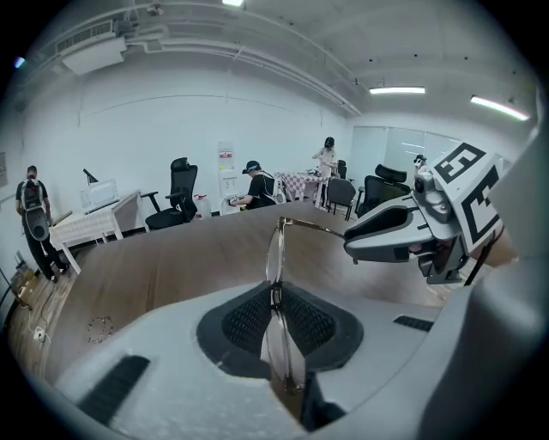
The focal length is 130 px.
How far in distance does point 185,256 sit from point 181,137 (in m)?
2.11

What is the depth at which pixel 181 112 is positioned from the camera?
1377 mm

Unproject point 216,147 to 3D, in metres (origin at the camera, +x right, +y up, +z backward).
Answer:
(-0.947, 1.149, -1.885)

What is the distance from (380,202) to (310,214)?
1.18 m

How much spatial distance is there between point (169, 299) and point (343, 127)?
5.03 meters

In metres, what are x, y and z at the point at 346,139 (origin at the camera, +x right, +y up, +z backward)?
(2.398, 2.555, -3.573)

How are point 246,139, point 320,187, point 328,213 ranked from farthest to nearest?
1. point 320,187
2. point 246,139
3. point 328,213

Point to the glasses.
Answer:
(276, 253)

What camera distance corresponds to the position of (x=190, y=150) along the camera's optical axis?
1.69 metres

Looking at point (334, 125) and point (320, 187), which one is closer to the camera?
point (320, 187)

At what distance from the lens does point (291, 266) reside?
0.36 m

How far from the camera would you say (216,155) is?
194.0 cm

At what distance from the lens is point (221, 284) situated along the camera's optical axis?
0.29 metres

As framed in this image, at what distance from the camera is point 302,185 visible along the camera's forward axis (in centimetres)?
206.3

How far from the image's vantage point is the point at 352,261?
37.1 centimetres

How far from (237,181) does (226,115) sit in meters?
1.16

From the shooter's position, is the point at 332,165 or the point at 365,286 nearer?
the point at 365,286

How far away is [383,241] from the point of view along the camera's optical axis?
11.1cm
